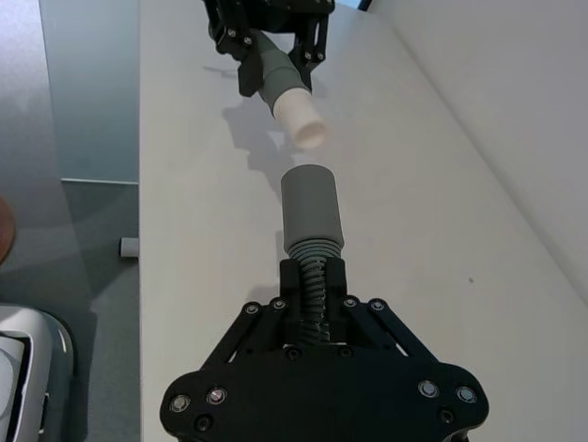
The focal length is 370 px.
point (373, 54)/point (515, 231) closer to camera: point (515, 231)
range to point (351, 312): 14.5 centimeters
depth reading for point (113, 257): 110.7 centimeters
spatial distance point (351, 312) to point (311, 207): 5.5 centimeters
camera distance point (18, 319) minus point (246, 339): 46.7 centimeters
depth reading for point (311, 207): 17.7 centimeters
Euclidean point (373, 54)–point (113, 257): 92.3 centimeters
